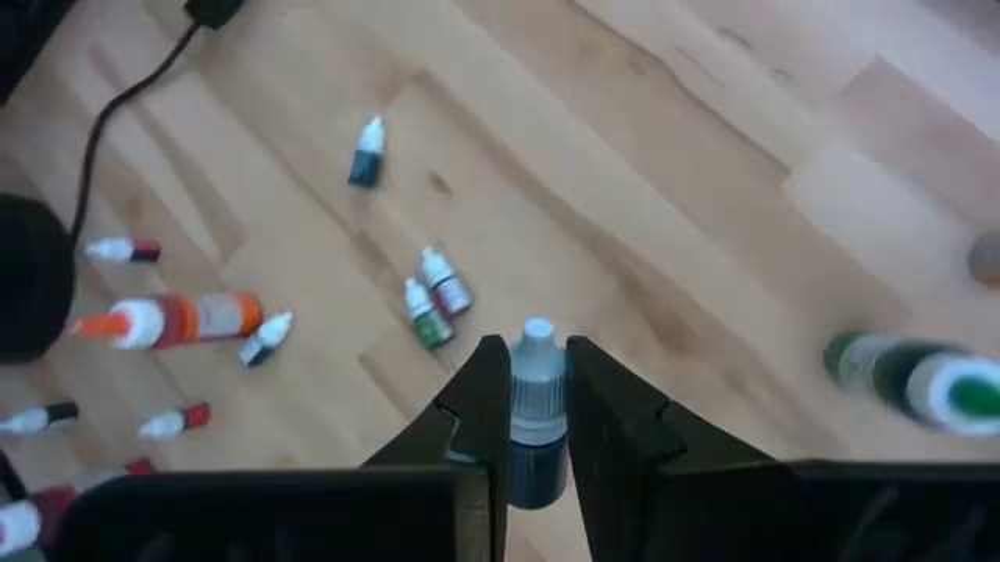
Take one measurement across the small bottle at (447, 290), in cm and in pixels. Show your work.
Actual size: about 4.9 cm
Edge pixels: (421, 251), (462, 312)
Apparent size = sqrt((462 - 421)^2 + (312 - 251)^2) = 73 px
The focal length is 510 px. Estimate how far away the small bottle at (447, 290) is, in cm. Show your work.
Distance = focal length * actual size / apparent size = 510 * 4.9 / 73 = 34.2 cm
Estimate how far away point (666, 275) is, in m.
0.30
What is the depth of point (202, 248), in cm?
39.5
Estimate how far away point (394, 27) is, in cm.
35.5
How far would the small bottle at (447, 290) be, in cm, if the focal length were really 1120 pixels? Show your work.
Distance = focal length * actual size / apparent size = 1120 * 4.9 / 73 = 75.2 cm
